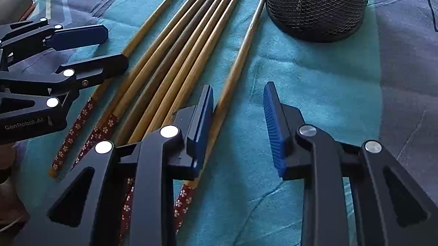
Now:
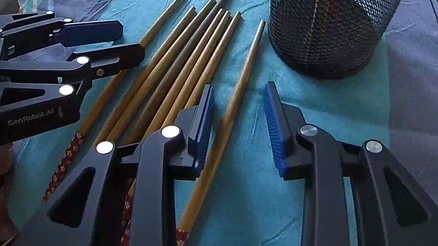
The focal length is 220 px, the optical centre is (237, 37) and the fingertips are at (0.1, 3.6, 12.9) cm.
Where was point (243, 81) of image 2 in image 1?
[245, 49]
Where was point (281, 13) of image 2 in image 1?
out of view
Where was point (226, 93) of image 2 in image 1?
[229, 56]
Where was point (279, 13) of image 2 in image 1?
out of view
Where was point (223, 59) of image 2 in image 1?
[225, 29]
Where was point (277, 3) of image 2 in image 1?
out of view
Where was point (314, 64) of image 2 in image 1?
[305, 27]
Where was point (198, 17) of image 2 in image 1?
out of view
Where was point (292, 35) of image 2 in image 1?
[284, 5]
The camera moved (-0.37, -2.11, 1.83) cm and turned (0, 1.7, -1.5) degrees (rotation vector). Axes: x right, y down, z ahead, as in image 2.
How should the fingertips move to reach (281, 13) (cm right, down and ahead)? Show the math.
Same point in image 1: out of view, so can't triangulate
Depth ≈ 12.0 cm
Right of the camera = (x - centre x) * depth / focal length = (281 - 237) * 12.0 / 220 = 2.4 cm
Down from the camera = (y - centre y) * depth / focal length = (13 - 37) * 12.0 / 220 = -1.3 cm
From the fingertips = (right, down, depth) - fingertips = (2.4, -1.3, 12.0) - (0.1, 3.6, 12.9) = (2.3, -4.9, -0.9) cm
Between the fingers? no
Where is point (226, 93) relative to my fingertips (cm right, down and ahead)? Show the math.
Same point in image 1: (229, 56)
Lens distortion: small
Without the rotation = (229, 56) rotated by (0, -1.7, 1.5) degrees = (222, 56)
Parallax in y = 56 - 93 = -37 px
Pixels from centre = 56 - 37 = 19 px
Depth = (focal length * move down - pixels from centre * move ahead) / parallax = (220 * (-2.11) - 19 * 1.83) / (-37) = (-464.2 - 34.77) / (-37) = -498.97 / (-37) = 13.5 cm
Right of the camera ≈ -0.7 cm
Down from the camera ≈ 3.6 cm
From the fingertips = (right, down, depth) - fingertips = (-0.7, 3.6, 13.5) - (0.1, 3.6, 12.9) = (-0.8, 0.0, 0.6) cm
Between the fingers? maybe
